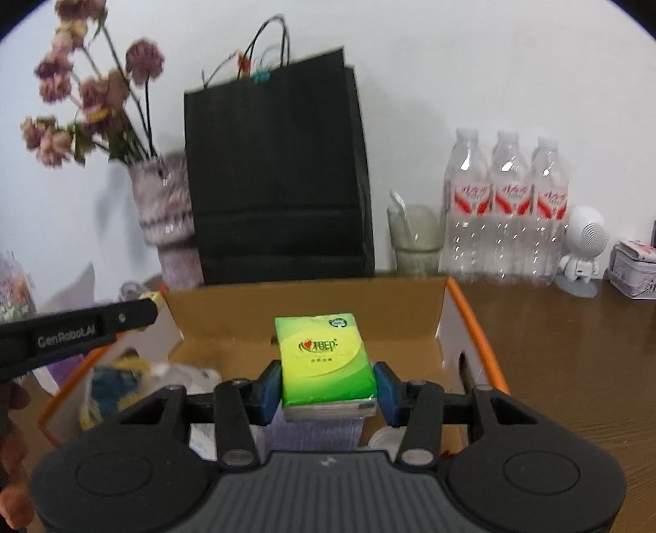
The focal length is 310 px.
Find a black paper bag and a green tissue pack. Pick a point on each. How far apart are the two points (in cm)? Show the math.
Black paper bag: at (276, 154), depth ≈ 35.4 cm
Green tissue pack: at (329, 380), depth ≈ 11.9 cm
Gap across the image ≈ 22.4 cm
Depth gap = 35.4 − 11.9 = 23.5 cm
Total distance = √(gap across the image² + depth gap²) = √(22.4² + 23.5²) = 32.5 cm
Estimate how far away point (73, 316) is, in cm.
9.6
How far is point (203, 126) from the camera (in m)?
0.357
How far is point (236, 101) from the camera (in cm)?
33.7
